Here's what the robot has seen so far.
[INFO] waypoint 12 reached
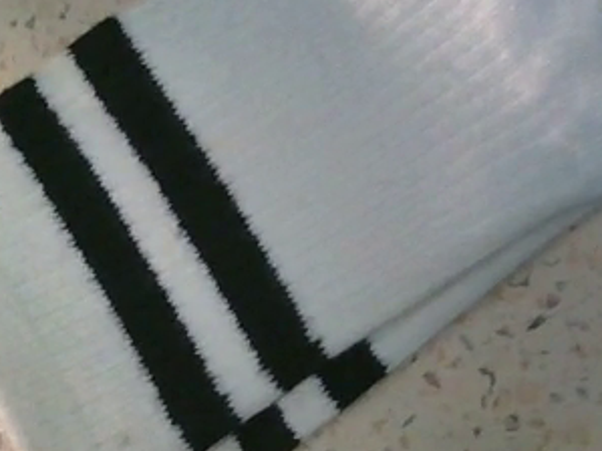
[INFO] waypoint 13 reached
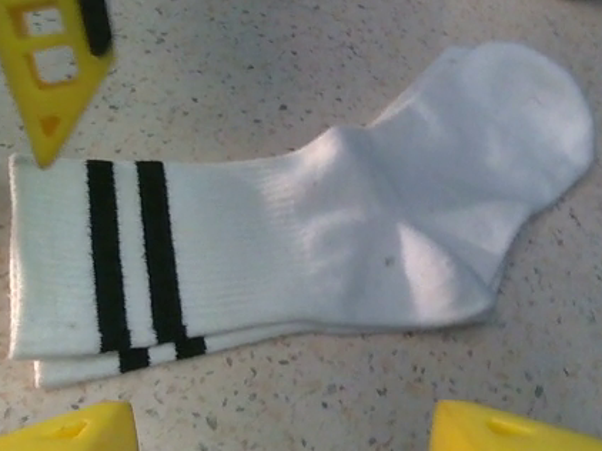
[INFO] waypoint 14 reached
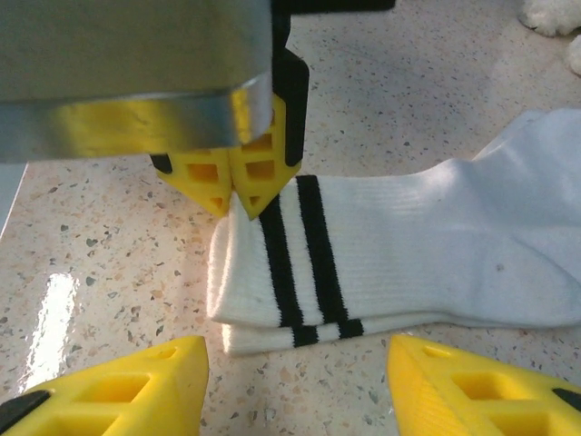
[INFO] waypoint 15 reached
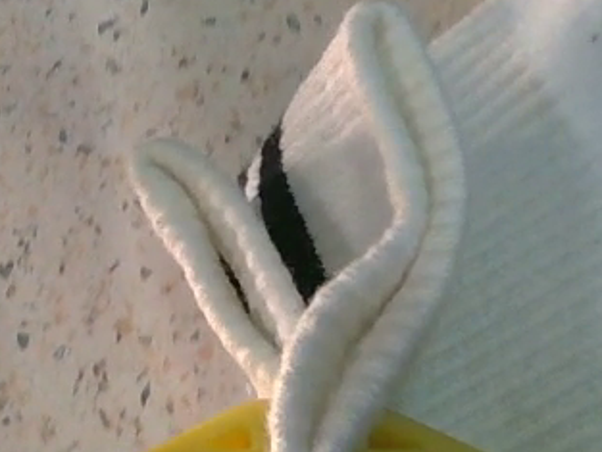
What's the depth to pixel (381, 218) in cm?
9.6
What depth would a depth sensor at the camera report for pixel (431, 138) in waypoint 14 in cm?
21.9
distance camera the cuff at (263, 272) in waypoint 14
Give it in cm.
14.0
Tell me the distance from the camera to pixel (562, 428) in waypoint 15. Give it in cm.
10.0
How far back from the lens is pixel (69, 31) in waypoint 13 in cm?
12.5
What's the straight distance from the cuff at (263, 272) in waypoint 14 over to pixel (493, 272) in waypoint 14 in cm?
10.8
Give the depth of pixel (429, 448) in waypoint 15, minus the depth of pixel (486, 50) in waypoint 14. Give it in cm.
-22.3
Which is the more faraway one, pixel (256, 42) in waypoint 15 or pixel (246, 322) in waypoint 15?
pixel (256, 42) in waypoint 15
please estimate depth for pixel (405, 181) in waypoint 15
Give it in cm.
8.9
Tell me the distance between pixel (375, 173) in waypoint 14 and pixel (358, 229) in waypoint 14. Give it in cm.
4.5
